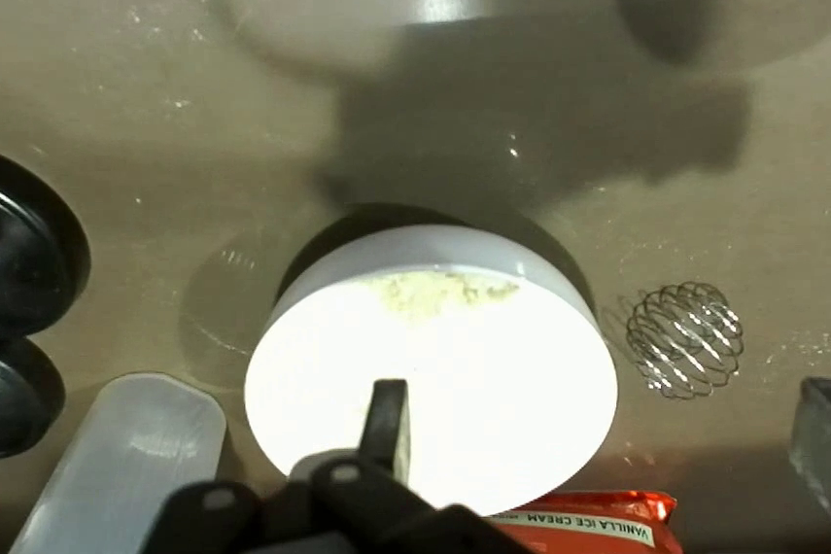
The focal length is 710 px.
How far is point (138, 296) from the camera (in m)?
0.354
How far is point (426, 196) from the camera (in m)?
0.325
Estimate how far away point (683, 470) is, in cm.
46.4
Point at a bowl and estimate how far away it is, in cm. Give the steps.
Pixel: (487, 393)
Opposite edges: (265, 327), (616, 400)
Size in pixels = √((616 - 265)² + (400 - 327)²) = 359 px
Real size ≈ 15.3 cm
Distance = focal length × real size / size in pixels = 710 × 15.3 / 359 = 30.3 cm
